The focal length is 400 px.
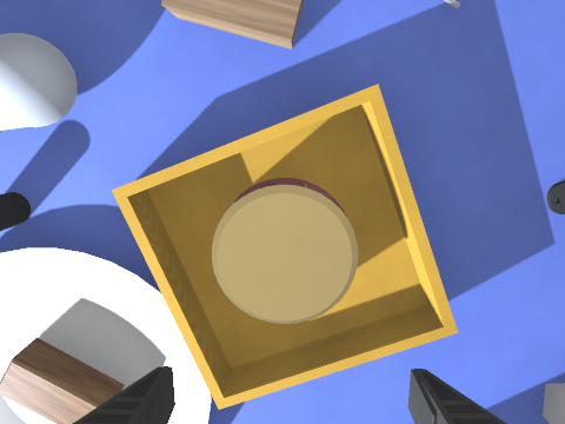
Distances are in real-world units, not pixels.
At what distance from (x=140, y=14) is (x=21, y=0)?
0.071m

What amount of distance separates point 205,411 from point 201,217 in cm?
13.6

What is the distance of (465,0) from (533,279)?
0.181 meters

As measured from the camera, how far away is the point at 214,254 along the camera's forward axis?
0.229 meters

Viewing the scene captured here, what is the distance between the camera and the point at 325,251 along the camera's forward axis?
22.5cm

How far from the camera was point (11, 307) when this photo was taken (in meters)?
0.273

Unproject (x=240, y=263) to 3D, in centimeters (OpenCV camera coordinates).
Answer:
(-2.4, 2.9, 22.8)

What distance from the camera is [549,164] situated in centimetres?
24.8

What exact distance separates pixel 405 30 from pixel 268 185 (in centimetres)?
12.1

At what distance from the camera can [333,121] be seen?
24.3 centimetres

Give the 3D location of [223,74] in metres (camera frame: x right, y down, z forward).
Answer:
(-0.036, -0.083, 0.241)

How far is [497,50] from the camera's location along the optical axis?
23.4 centimetres

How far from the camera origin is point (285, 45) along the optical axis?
229 millimetres

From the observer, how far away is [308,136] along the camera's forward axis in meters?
0.245
